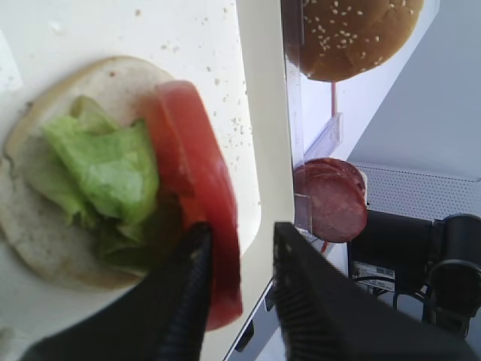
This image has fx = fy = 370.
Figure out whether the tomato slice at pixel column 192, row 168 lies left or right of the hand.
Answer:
left
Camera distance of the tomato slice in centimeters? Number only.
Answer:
10.4
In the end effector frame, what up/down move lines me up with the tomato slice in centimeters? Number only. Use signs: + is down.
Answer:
-3.1
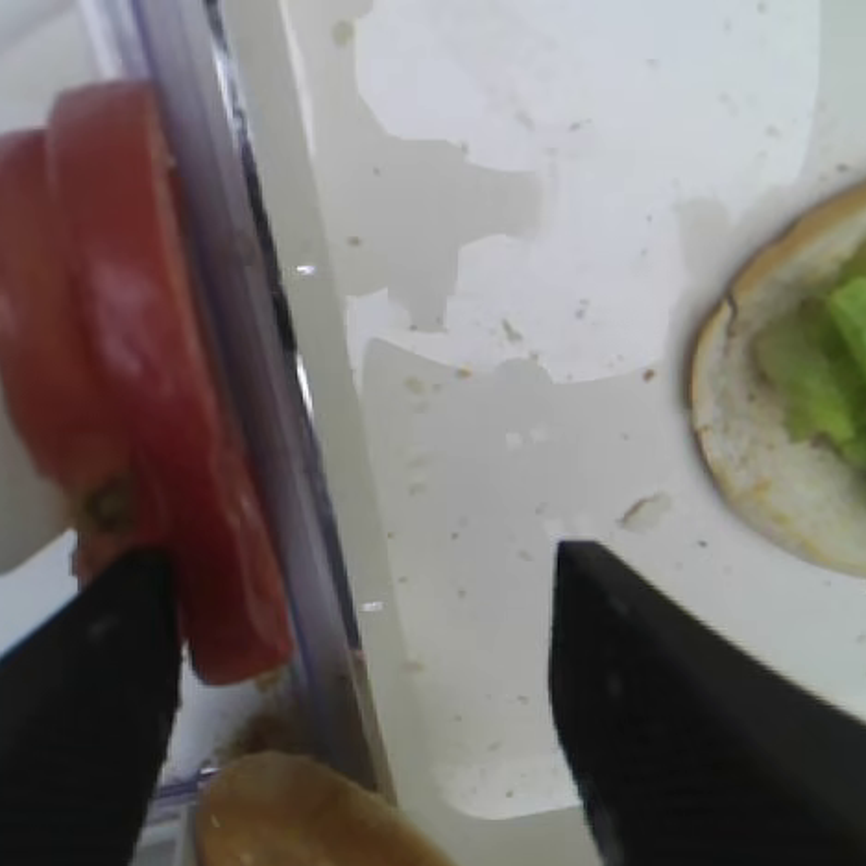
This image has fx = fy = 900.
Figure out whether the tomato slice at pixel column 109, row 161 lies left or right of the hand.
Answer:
left
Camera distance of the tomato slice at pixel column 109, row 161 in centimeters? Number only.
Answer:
11.0
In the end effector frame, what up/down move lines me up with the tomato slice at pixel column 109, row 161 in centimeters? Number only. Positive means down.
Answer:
-5.7
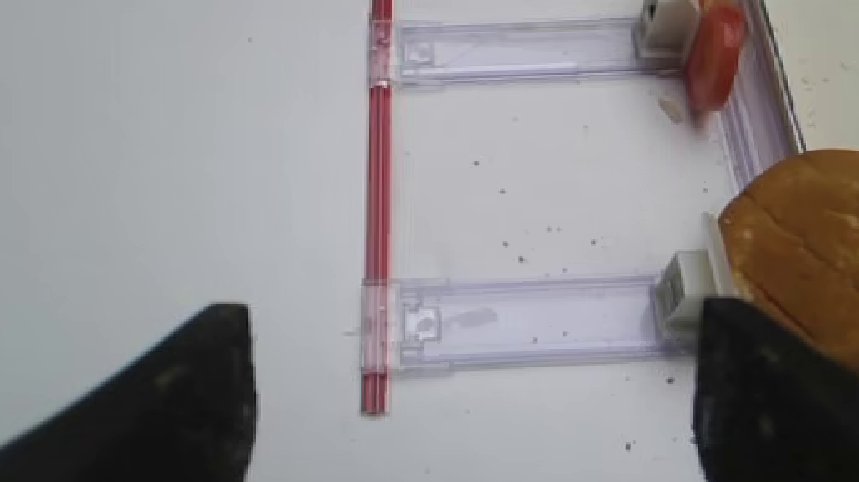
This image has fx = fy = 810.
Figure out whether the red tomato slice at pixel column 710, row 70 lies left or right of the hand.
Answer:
right
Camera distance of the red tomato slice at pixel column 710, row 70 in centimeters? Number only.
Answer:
34.7
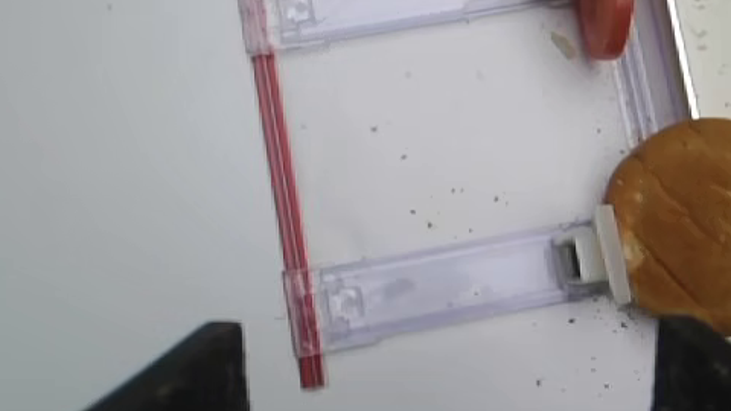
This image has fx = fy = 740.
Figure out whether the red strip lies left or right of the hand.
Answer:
left
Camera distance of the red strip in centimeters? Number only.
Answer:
33.2
